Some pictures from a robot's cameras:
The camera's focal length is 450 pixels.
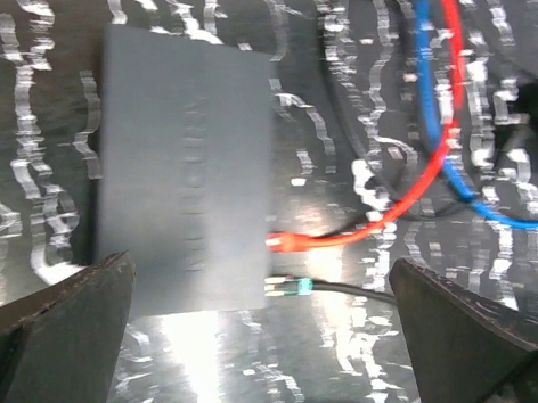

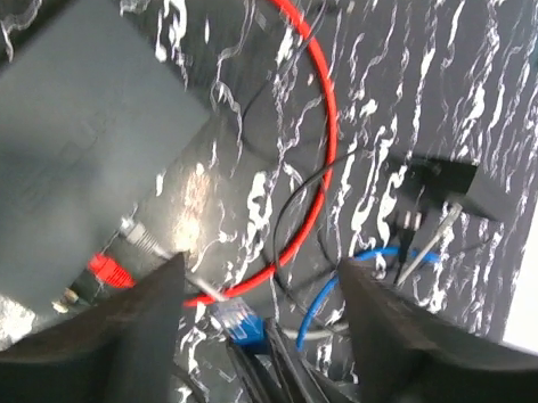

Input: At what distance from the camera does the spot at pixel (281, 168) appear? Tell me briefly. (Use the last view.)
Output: About 0.370 m.
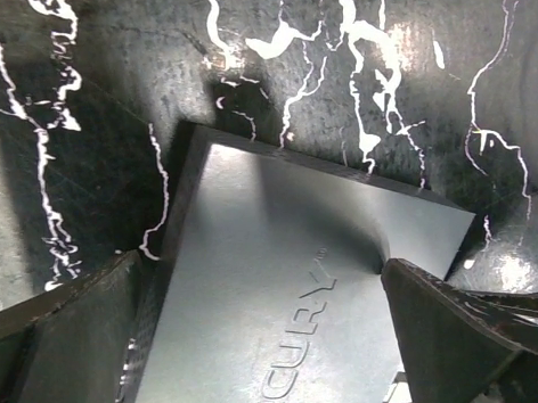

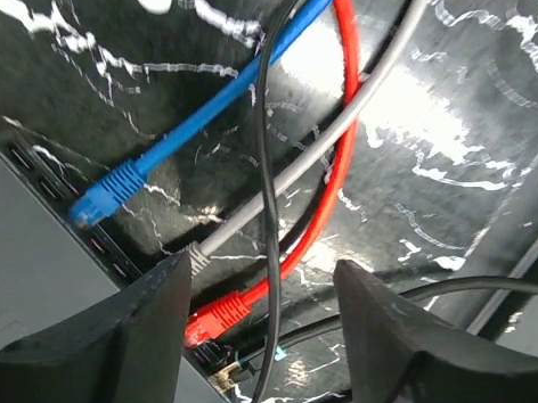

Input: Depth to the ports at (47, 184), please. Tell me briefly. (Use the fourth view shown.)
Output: 0.180 m, roughly.
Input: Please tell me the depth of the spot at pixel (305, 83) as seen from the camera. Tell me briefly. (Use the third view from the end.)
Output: Depth: 0.371 m.
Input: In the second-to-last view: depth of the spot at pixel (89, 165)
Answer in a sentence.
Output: It's 0.137 m away.
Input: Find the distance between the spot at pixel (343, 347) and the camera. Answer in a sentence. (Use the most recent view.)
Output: It's 0.229 m away.
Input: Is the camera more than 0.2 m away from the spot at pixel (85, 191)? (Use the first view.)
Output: yes
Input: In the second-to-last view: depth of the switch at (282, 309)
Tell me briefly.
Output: Maybe 0.145 m.
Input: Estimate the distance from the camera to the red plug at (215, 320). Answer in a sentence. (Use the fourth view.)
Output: It's about 0.201 m away.
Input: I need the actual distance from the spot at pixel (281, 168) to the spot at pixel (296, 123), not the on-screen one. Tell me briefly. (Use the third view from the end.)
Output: Around 0.041 m, point to point.
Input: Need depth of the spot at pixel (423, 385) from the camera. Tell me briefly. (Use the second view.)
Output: Somewhere near 0.074 m.
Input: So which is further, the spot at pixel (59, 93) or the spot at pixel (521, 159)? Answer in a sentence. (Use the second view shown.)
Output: The spot at pixel (521, 159), it's more distant.
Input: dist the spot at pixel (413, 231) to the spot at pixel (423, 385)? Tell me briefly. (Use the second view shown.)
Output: Around 0.447 m.
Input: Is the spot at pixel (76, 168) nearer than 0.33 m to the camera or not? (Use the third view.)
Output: yes
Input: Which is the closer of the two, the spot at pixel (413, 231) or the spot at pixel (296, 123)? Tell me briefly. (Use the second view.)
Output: The spot at pixel (296, 123), it seems.
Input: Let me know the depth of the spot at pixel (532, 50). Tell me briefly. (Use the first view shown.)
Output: 0.427 m, roughly.
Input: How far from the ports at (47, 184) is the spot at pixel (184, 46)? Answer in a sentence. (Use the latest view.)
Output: I'd say 0.078 m.
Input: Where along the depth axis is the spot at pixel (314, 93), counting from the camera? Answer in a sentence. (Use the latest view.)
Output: Its depth is about 0.185 m.
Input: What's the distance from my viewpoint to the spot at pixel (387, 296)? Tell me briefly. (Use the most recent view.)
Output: Looks like 0.105 m.
